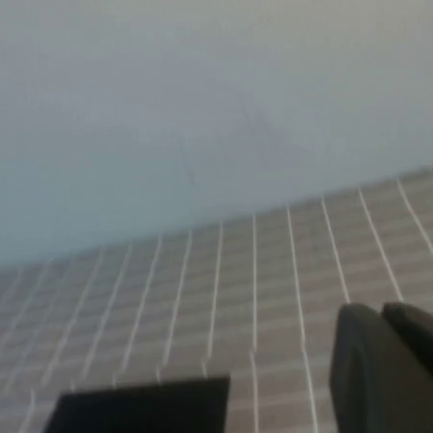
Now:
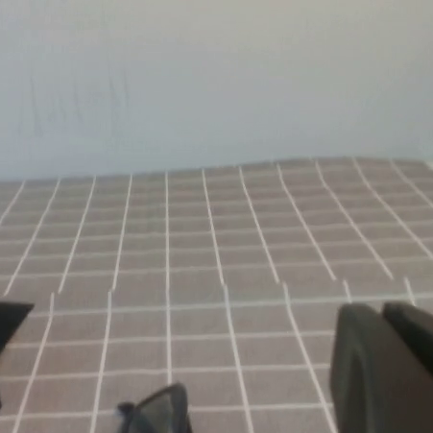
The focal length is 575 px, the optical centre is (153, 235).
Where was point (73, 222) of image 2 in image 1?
[246, 267]
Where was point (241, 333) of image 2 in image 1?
out of view
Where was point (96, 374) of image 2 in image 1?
[312, 431]
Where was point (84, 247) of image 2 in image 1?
[264, 294]
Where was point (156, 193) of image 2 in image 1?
[317, 223]
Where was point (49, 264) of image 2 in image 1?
[237, 318]
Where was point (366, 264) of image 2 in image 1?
out of view
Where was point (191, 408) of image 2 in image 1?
out of view
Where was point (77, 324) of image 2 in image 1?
[280, 380]
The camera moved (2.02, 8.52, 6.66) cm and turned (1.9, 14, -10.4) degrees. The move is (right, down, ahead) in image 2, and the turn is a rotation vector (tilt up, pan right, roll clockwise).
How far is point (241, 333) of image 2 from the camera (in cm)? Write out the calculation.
Match in image 1: out of view, so can't triangulate
Estimated depth ~ 44.3 cm
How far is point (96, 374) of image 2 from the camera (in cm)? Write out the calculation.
Match in image 1: (312, 431)
Lens distortion: small
Corrected for the turn = (312, 431) rotated by (-1.9, -14, 10.4) degrees = (131, 459)
Parallax in y = 459 - 374 = 85 px
Pixels from centre = 459 - 235 = 224 px
Depth = (focal length * move down - pixels from centre * move ahead) / parallax = (575 * 8.52 - 224 * 6.66) / 85 = (4899 - 1491.84) / 85 = 3407.16 / 85 = 40.1 cm
